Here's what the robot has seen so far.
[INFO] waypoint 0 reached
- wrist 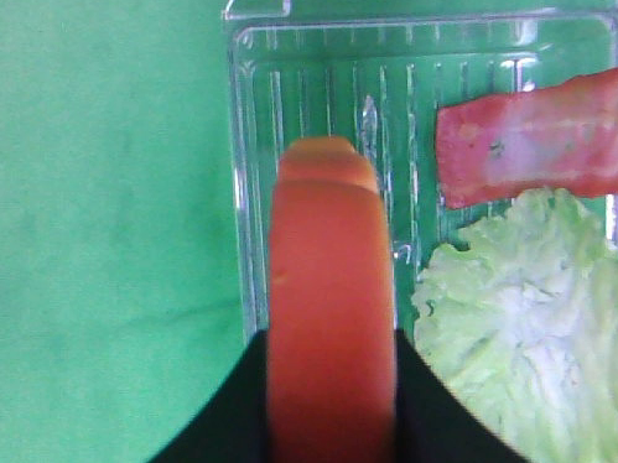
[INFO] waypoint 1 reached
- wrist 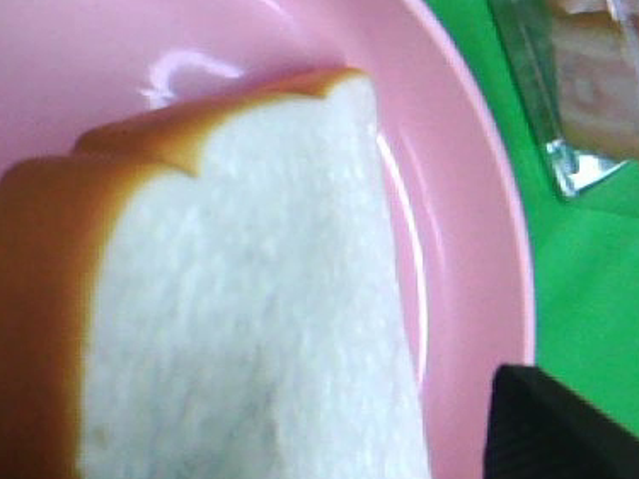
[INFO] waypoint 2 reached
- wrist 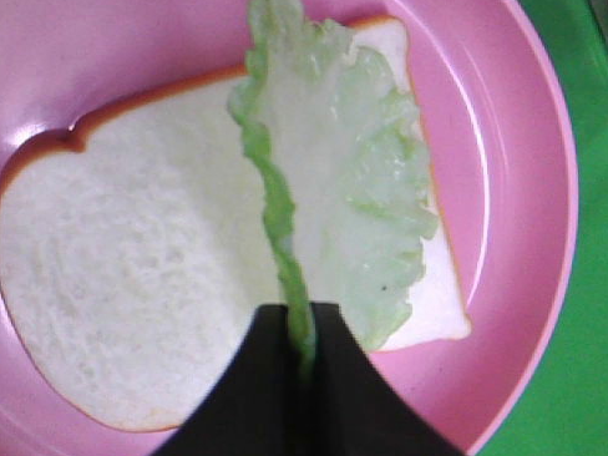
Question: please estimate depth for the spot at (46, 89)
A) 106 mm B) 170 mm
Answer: B)

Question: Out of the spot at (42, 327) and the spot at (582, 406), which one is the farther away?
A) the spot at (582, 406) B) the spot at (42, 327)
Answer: A)

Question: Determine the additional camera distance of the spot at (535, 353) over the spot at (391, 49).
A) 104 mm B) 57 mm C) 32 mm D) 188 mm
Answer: C)

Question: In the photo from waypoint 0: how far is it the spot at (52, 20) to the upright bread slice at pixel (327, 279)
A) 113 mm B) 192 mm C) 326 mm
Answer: B)

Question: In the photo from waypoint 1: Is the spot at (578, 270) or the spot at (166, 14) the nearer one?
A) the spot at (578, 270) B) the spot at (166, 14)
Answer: B)

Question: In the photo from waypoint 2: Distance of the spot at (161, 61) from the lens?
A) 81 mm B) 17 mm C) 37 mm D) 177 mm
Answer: D)

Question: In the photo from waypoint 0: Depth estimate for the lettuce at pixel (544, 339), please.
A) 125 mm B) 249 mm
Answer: B)

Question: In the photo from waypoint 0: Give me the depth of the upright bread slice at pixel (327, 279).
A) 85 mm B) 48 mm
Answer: A)

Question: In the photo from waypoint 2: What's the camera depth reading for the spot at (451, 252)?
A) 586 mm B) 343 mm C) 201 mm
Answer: C)

